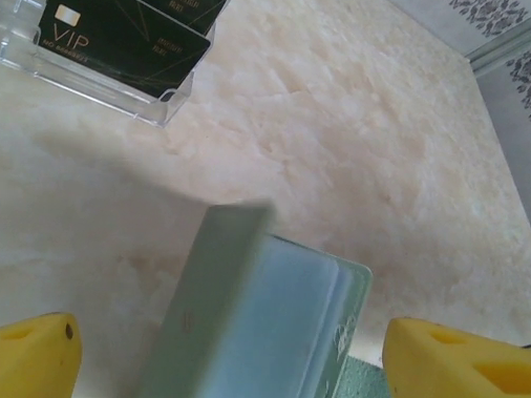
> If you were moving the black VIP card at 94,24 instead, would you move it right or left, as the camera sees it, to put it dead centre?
right
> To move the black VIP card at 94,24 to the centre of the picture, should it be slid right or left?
right
